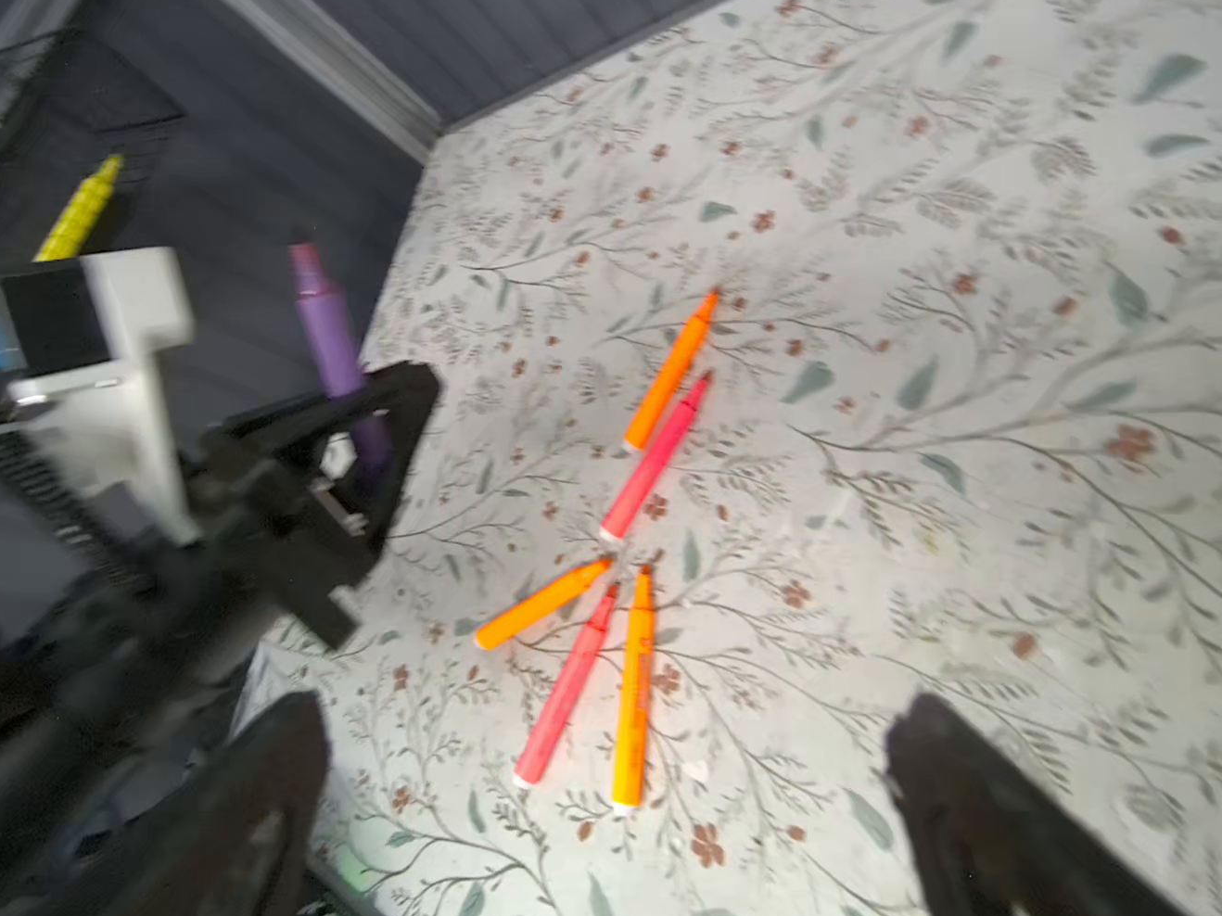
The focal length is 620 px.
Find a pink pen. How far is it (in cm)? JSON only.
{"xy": [584, 652], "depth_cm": 38.4}
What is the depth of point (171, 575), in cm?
20.9
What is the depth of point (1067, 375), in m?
0.292
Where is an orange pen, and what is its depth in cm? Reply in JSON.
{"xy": [695, 327], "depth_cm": 42.7}
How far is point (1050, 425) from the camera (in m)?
0.288
